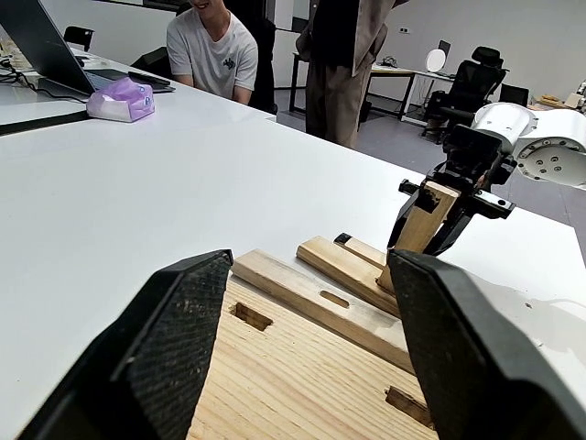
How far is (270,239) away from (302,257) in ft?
0.182

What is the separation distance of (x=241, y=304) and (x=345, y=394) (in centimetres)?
10.6

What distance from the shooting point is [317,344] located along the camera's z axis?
0.714 ft

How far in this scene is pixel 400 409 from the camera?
192 millimetres

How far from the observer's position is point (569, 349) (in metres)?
0.278

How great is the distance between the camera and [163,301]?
6.1 centimetres

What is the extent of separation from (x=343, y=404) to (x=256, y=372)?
2.42 inches

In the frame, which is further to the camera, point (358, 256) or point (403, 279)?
point (358, 256)

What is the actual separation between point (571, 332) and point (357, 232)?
10.23 inches

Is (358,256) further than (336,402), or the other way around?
(358,256)

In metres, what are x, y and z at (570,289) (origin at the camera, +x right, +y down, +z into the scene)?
(0.353, 0.067, 0.359)

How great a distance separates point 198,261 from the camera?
0.079m

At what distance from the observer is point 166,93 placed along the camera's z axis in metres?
0.869

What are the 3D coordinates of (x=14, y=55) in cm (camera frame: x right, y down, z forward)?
(-79.8, -50.7, 74.5)

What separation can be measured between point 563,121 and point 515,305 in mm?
200

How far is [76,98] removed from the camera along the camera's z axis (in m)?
0.652

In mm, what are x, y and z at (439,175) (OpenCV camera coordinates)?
(125, -56, 251)

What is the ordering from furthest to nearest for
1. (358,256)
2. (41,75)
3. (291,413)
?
(41,75), (358,256), (291,413)

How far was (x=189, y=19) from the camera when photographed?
1.067m

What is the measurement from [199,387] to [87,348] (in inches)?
1.27

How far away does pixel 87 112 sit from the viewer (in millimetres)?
596

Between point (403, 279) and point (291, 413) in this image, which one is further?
point (291, 413)

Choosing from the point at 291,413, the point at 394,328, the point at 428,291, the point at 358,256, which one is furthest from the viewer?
the point at 358,256
